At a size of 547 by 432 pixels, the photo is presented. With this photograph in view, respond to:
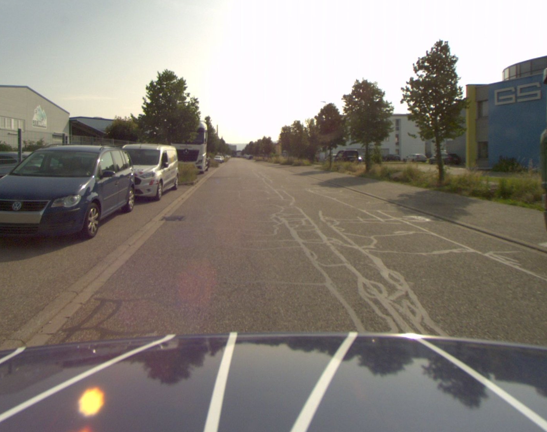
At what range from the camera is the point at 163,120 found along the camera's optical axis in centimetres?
1561

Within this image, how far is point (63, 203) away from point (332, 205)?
7.94 metres

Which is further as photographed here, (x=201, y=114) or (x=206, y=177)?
(x=206, y=177)

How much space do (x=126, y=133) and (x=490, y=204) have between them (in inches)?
869

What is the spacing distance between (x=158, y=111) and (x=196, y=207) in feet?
26.8

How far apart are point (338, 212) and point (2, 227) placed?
7809 mm

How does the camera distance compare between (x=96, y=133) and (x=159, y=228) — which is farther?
(x=96, y=133)

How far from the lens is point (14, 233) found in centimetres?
496

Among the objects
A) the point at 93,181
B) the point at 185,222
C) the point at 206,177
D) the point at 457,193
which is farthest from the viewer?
the point at 206,177

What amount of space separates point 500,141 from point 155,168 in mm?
28251

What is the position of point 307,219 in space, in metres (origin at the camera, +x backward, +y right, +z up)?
(-9.09, 0.79, -0.04)

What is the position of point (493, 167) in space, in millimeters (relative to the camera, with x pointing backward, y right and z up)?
(-29453, 16852, 4006)

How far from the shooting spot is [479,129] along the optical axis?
30.3m

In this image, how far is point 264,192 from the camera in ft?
47.7

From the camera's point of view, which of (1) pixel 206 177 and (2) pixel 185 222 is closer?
(2) pixel 185 222

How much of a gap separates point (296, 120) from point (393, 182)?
2848cm

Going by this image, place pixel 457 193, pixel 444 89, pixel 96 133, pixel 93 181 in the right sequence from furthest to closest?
1. pixel 96 133
2. pixel 444 89
3. pixel 457 193
4. pixel 93 181

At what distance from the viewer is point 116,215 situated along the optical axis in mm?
7476

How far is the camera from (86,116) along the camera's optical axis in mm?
60760

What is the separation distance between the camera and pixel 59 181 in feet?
23.4

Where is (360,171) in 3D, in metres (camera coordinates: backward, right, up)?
(-23.45, 5.42, 2.96)

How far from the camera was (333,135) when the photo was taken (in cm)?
2902

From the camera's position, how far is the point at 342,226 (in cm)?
842
